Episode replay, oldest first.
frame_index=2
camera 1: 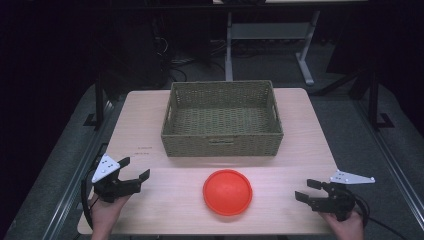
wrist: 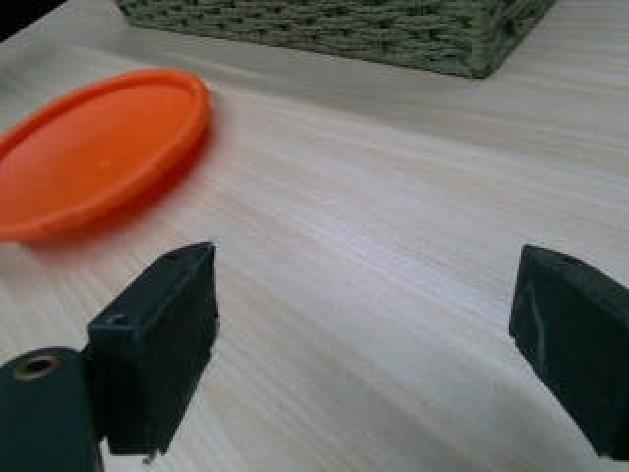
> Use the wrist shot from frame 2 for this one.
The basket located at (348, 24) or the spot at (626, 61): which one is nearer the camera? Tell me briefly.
That's the spot at (626, 61).
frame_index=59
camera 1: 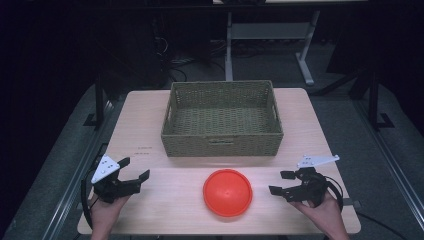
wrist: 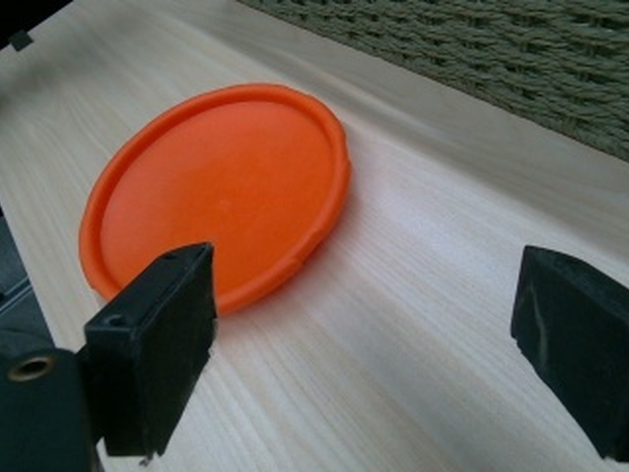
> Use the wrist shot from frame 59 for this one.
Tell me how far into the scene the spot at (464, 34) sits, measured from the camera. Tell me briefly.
Estimated at 20.1 cm.
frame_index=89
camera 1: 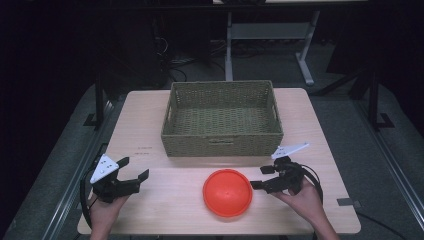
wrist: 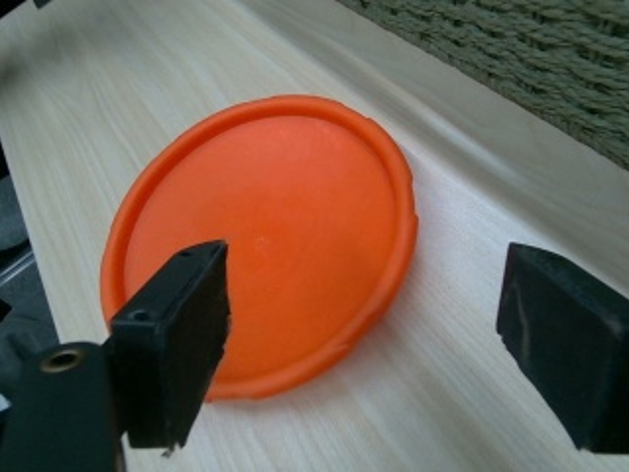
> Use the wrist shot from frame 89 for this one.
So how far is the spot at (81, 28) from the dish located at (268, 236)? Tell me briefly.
31.6 cm
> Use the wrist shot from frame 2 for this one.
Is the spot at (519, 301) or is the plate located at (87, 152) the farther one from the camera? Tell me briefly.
The plate located at (87, 152), by depth.
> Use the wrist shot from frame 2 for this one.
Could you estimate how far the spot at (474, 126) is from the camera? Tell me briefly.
Roughly 18.2 cm from the viewpoint.
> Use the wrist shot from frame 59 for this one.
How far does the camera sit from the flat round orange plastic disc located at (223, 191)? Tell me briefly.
Close to 24.0 cm.
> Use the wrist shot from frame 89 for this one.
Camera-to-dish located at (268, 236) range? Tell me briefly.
It's roughly 20.4 cm from the lens.
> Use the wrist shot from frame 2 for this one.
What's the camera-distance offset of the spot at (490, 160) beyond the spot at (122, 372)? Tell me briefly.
The spot at (490, 160) is farther by 10.4 cm.
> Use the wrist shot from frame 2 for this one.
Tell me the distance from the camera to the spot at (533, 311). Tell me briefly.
Looks like 8.7 cm.
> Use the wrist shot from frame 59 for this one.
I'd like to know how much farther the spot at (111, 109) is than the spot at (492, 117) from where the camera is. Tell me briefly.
The spot at (111, 109) is farther by 12.9 cm.
